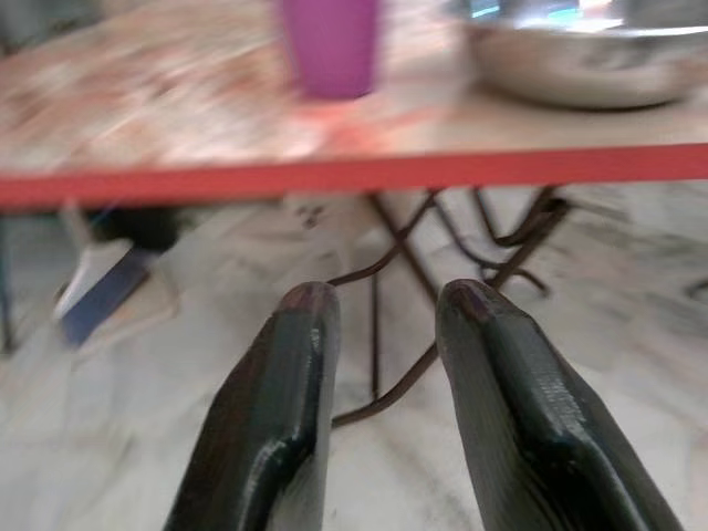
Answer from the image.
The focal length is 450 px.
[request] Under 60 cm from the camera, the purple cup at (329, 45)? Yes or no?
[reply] yes
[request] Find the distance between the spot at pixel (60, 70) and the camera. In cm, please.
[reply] around 40.6 cm
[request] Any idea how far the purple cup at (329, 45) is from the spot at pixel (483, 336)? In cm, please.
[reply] around 23.2 cm
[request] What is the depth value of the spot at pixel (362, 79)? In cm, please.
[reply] around 27.3 cm
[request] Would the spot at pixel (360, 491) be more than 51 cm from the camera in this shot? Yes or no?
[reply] yes
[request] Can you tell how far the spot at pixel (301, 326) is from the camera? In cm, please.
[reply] around 7.2 cm
